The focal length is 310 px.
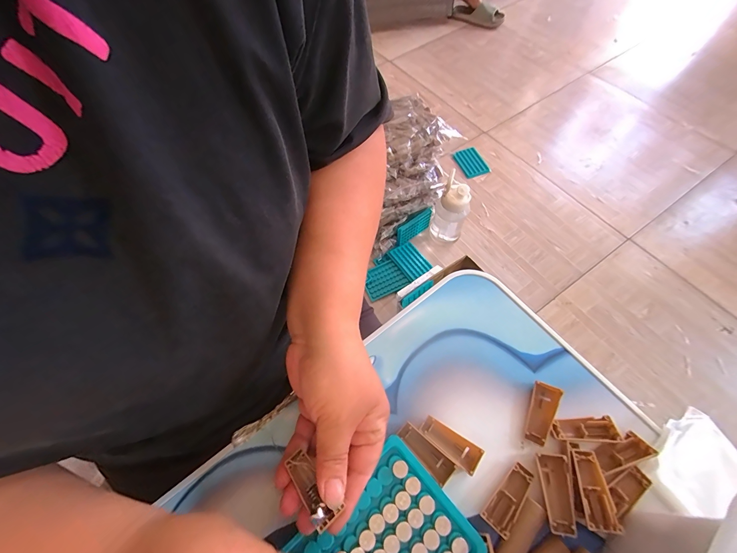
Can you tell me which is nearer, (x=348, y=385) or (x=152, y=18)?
(x=152, y=18)

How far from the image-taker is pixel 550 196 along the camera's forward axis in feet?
3.340

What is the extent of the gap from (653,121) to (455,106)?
0.713 m

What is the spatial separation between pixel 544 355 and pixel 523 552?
0.148 metres

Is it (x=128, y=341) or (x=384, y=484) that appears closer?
(x=128, y=341)

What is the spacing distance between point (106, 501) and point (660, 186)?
1.488 meters

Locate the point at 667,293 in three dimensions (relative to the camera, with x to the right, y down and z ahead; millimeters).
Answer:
(827, 46, 858)

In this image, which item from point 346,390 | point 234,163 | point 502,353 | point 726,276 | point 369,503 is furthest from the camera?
point 726,276

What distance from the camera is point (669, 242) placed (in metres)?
0.916

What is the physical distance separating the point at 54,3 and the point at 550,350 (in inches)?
14.45

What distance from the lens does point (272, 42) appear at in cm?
15.4

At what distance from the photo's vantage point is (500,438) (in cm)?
25.8

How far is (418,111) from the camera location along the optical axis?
800 millimetres

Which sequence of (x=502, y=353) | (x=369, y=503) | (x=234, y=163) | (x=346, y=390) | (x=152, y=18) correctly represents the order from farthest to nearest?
(x=502, y=353), (x=369, y=503), (x=346, y=390), (x=234, y=163), (x=152, y=18)

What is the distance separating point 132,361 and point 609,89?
65.81 inches

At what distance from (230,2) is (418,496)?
1.034 ft

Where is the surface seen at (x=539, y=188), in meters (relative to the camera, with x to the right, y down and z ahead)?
(0.572, -0.294, 1.037)

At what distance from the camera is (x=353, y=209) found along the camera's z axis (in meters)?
0.258

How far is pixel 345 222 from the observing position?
0.251m

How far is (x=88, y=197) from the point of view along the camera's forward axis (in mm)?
147

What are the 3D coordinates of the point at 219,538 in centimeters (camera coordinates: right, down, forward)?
(-8.4, 14.8, 17.5)

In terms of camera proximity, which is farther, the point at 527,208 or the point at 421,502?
the point at 527,208

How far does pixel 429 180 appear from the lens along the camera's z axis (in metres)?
0.818
